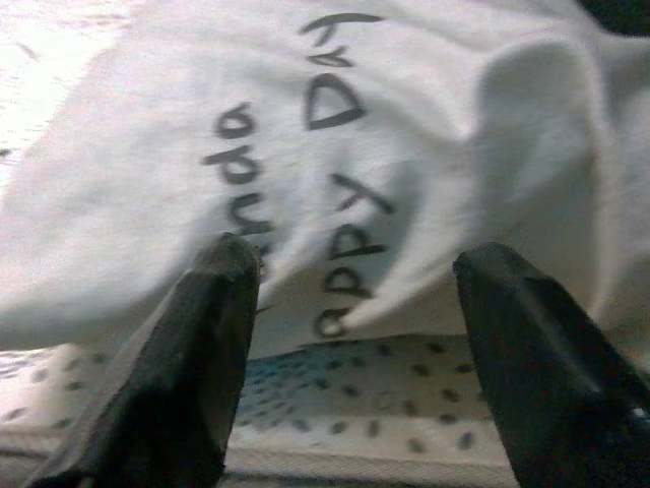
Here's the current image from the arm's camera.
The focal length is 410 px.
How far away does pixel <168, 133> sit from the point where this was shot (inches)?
6.2 inches
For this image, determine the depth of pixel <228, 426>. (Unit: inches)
3.1 inches
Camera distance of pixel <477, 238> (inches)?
5.2 inches
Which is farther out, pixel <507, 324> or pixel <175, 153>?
pixel <175, 153>
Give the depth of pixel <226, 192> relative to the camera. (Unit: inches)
5.7 inches
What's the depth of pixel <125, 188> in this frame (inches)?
6.2 inches
